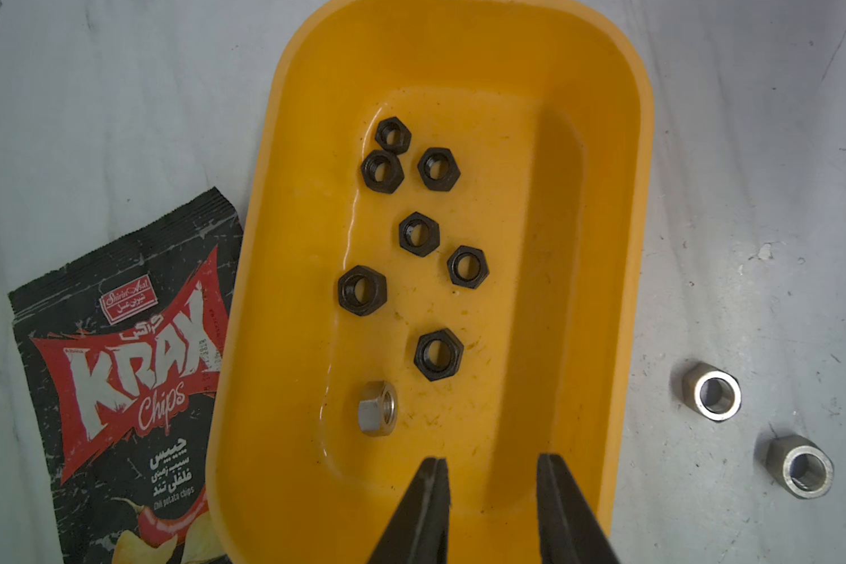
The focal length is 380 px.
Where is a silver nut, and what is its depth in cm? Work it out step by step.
Location: (796, 462)
Opposite edges: (783, 485), (817, 447)
Apparent size = sqrt((817 - 783)**2 + (485 - 447)**2) = 51 px
True size ~ 2.4 cm
Distance = focal length * true size / apparent size = 380 * 2.4 / 51 = 17.9 cm
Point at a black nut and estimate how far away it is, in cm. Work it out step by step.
Location: (438, 361)
Opposite edges: (414, 362), (464, 346)
Apparent size = sqrt((464 - 414)**2 + (362 - 346)**2) = 52 px
True size ~ 2.7 cm
Distance = focal length * true size / apparent size = 380 * 2.7 / 52 = 19.7 cm
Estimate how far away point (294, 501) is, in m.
0.177
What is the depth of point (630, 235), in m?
0.147
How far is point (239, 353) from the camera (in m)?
0.155
